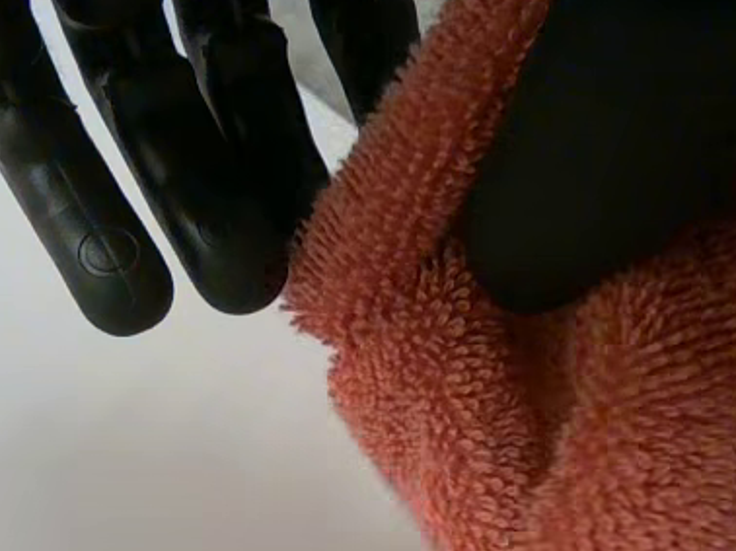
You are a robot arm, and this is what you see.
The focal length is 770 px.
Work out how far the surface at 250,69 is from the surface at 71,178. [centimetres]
Around 4.0 cm
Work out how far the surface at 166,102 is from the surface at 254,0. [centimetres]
Around 2.9 cm
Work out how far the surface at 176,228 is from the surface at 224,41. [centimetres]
Around 3.9 cm
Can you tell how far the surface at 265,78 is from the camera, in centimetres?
Around 14.4 cm
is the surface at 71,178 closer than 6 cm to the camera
No
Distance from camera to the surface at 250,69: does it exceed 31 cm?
No
